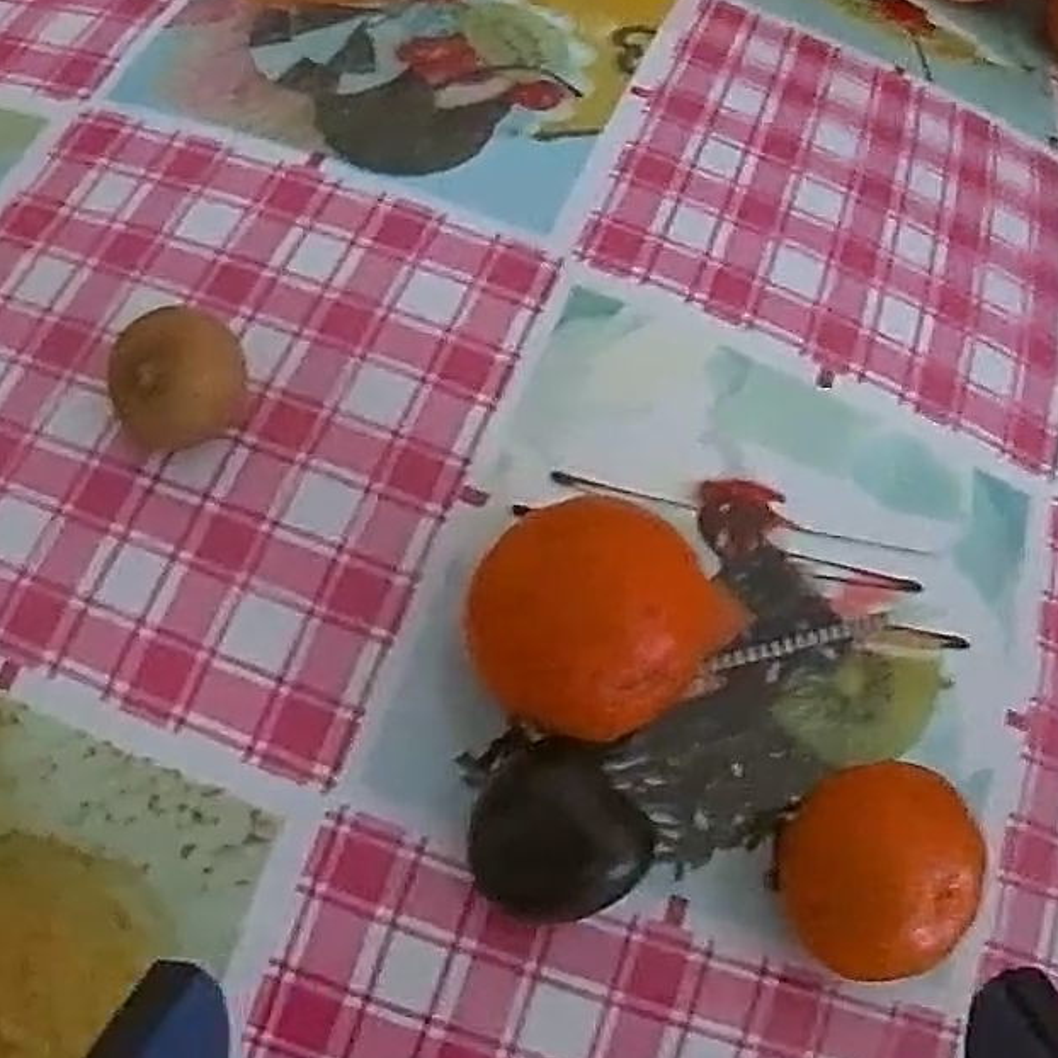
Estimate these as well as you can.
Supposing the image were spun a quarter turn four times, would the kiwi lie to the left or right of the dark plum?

Left

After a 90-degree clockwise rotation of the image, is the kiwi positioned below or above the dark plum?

Above

